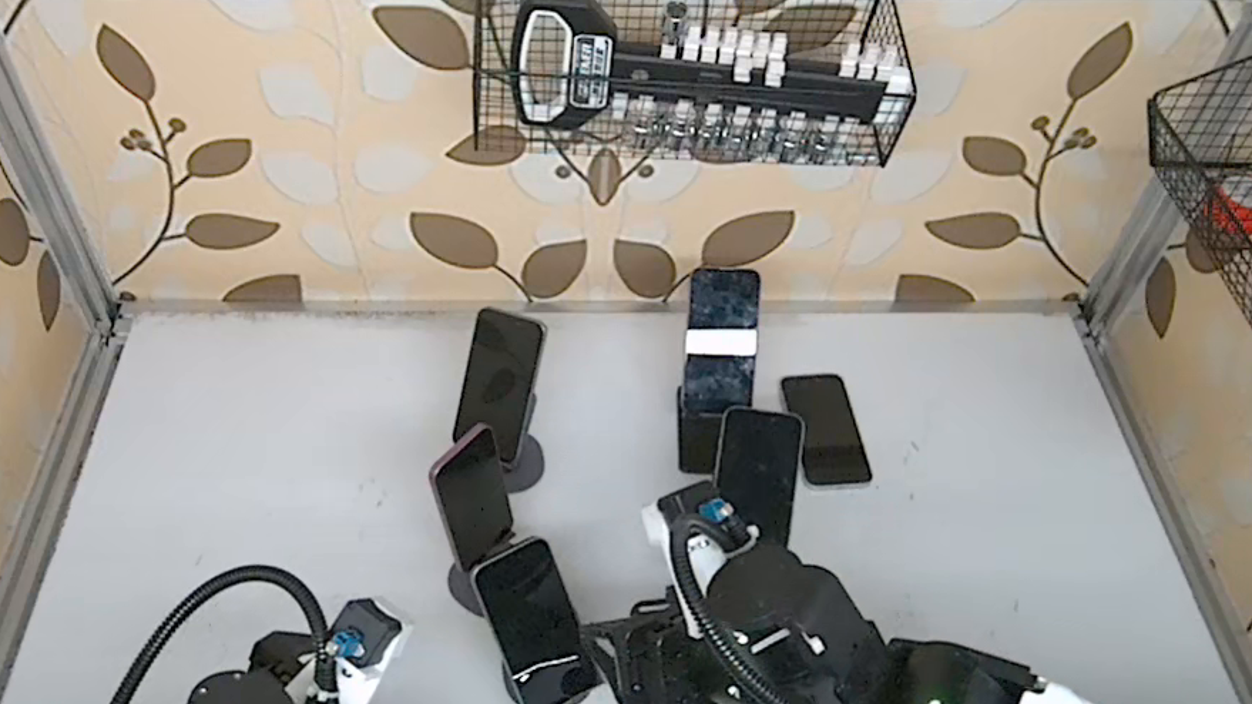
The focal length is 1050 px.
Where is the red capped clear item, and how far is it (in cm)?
(1244, 203), 89.3 cm
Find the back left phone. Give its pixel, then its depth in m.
(503, 358), 1.001 m
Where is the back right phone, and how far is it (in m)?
(724, 307), 1.030 m
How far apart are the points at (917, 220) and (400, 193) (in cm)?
57.7
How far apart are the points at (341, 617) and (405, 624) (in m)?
0.04
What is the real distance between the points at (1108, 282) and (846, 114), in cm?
53.0
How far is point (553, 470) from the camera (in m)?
1.09
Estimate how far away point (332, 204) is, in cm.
115.3
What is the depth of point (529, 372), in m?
1.00
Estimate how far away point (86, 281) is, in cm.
121.9
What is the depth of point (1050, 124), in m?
1.07
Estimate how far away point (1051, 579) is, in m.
1.00
